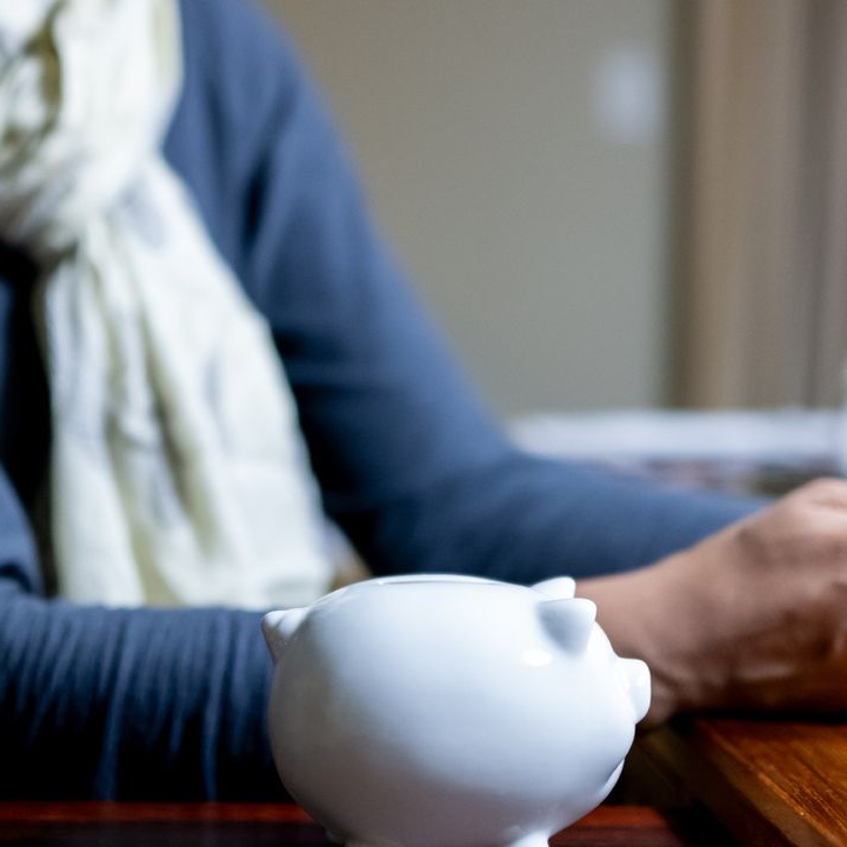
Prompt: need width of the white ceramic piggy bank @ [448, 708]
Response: It's about 7.7 cm across.

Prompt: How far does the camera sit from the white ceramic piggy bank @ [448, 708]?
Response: The camera is 62.5 cm from the white ceramic piggy bank @ [448, 708].

